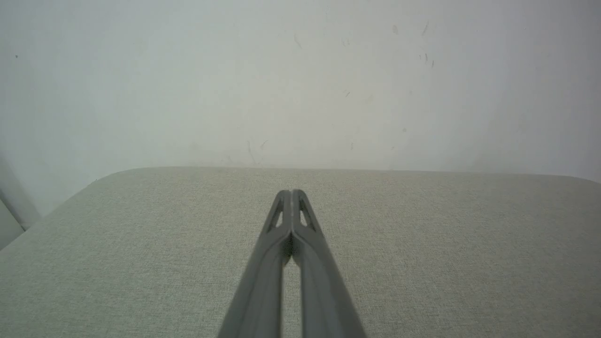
* **the point at 391,100 depth beyond the point at 206,296:** 13.1 inches
* **the point at 207,88 distance to camera:** 20.9 inches
* **depth of the point at 423,137:** 23.1 inches
